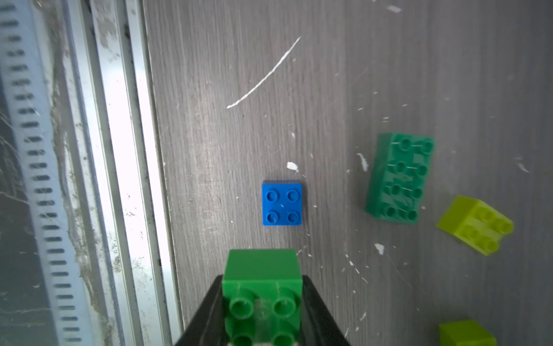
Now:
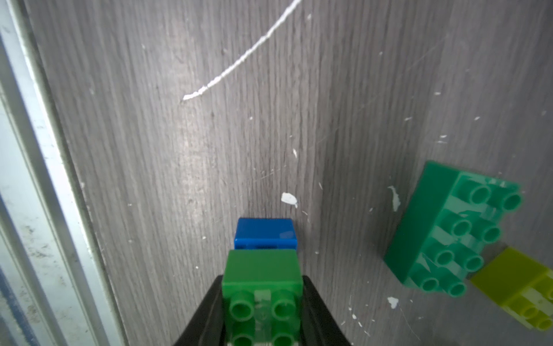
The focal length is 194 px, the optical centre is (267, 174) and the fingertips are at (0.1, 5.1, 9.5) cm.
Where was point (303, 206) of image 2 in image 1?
[302, 171]
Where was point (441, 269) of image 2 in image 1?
[397, 202]
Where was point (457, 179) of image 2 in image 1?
[392, 138]
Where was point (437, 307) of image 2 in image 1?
[417, 253]
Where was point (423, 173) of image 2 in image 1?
[377, 142]
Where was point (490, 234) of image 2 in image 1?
[421, 170]
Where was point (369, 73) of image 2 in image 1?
[331, 85]
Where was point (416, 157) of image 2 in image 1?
[371, 132]
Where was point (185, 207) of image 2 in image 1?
[225, 176]
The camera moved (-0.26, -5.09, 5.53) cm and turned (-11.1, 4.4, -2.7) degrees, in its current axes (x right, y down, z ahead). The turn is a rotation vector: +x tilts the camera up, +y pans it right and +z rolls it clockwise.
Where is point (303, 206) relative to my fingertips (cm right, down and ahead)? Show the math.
In image 1: (302, 171)
Lens distortion: small
Without the rotation = (302, 171) rotated by (11.1, -4.4, 2.7) degrees = (288, 134)
Shift in y = 134 - 206 = -72 px
Pixels from centre = 134 - 174 = -40 px
Depth = (focal length × move down - pixels from centre × move ahead) / shift = (194 × (-5.09) - (-40) × 5.53) / (-72) = (-987.46 - (-221.2)) / (-72) = -766.26 / (-72) = 10.6 cm
Right of the camera ≈ 2.0 cm
Down from the camera ≈ 1.6 cm
Offset = (right, down, depth) - fingertips = (2.0, 1.6, 10.6) - (0.1, 5.1, 9.5) = (1.9, -3.5, 1.1) cm
If I closed now, would that point be between the fingertips? no
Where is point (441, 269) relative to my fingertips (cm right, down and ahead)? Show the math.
In image 1: (397, 202)
Lens distortion: small
Without the rotation = (397, 202) rotated by (11.1, -4.4, 2.7) degrees = (375, 169)
Shift in y = 169 - 269 = -100 px
Pixels from centre = 169 - 174 = -5 px
Depth = (focal length × move down - pixels from centre × move ahead) / shift = (194 × (-5.09) - (-5) × 5.53) / (-100) = (-987.46 - (-27.65)) / (-100) = -959.81 / (-100) = 9.6 cm
Right of the camera ≈ 8.7 cm
Down from the camera ≈ 4.4 cm
Offset = (right, down, depth) - fingertips = (8.7, 4.4, 9.6) - (0.1, 5.1, 9.5) = (8.6, -0.7, 0.1) cm
If I closed now, would that point be between the fingertips? no
